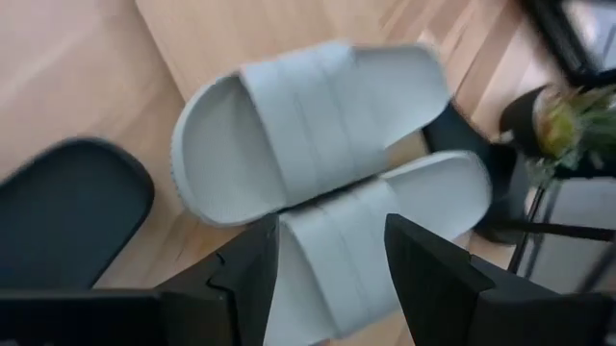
The approach depth from the fingertips to the pale slides at (318, 144) is about 0.09 m.
